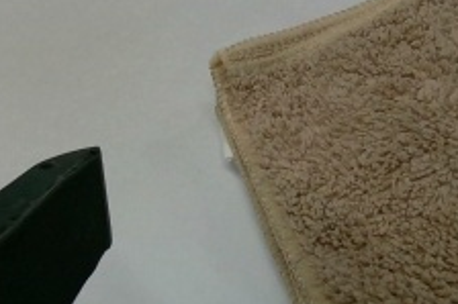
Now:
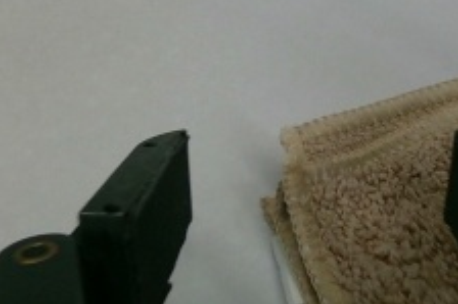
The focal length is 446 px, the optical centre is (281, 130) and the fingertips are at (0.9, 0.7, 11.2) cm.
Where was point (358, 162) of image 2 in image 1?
[267, 64]
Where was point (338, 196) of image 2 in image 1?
[252, 85]
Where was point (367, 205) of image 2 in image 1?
[273, 89]
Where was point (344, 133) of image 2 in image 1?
[258, 49]
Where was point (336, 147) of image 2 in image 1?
[251, 56]
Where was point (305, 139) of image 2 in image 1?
[230, 54]
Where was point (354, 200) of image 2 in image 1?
[265, 88]
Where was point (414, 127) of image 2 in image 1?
[309, 41]
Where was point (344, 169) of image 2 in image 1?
[256, 69]
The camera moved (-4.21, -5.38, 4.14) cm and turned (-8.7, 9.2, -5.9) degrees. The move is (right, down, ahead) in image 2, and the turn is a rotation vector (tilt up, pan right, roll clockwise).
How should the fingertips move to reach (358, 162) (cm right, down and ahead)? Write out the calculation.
In image 1: (267, 64)
Lens distortion: small
Corrected for the turn = (267, 64) rotated by (8.7, -9.2, 5.9) degrees = (203, -14)
Parallax in y = -14 - 162 = -176 px
Pixels from centre = -14 - 130 = -144 px
Depth = (focal length * move down - pixels from centre * move ahead) / parallax = (446 * (-5.38) - (-144) * 4.14) / (-176) = (-2399.48 - (-596.16)) / (-176) = -1803.32 / (-176) = 10.2 cm
Right of the camera = (x - centre x) * depth / focal length = (358 - 281) * 10.2 / 446 = 1.8 cm
Down from the camera = (y - centre y) * depth / focal length = (162 - 130) * 10.2 / 446 = 0.7 cm
Offset = (right, down, depth) - fingertips = (1.8, 0.7, 10.2) - (0.9, 0.7, 11.2) = (0.9, 0.0, -1.0) cm
Between the fingers? yes
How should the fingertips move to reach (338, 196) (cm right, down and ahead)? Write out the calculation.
In image 1: (252, 85)
Lens distortion: small
Corrected for the turn = (252, 85) rotated by (8.7, -9.2, 5.9) degrees = (185, 6)
Parallax in y = 6 - 196 = -190 px
Pixels from centre = 6 - 130 = -124 px
Depth = (focal length * move down - pixels from centre * move ahead) / parallax = (446 * (-5.38) - (-124) * 4.14) / (-190) = (-2399.48 - (-513.36)) / (-190) = -1886.12 / (-190) = 9.9 cm
Right of the camera = (x - centre x) * depth / focal length = (338 - 281) * 9.9 / 446 = 1.3 cm
Down from the camera = (y - centre y) * depth / focal length = (196 - 130) * 9.9 / 446 = 1.5 cm
Offset = (right, down, depth) - fingertips = (1.3, 1.5, 9.9) - (0.9, 0.7, 11.2) = (0.4, 0.8, -1.3) cm
Between the fingers? yes
